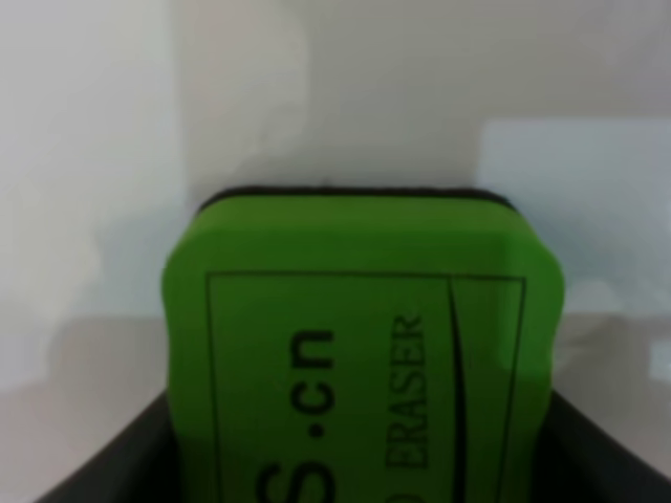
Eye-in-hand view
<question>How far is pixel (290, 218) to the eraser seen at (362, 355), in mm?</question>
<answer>23</answer>
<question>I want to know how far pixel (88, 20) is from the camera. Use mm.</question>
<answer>101</answer>
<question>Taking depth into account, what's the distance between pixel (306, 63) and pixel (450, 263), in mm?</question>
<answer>40</answer>
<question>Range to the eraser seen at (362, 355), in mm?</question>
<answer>93</answer>
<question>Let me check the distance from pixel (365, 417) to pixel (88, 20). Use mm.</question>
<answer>75</answer>
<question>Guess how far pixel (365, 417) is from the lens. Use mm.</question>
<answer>96</answer>
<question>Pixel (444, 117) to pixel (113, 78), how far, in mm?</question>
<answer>55</answer>
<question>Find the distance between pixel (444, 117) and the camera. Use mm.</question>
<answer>108</answer>
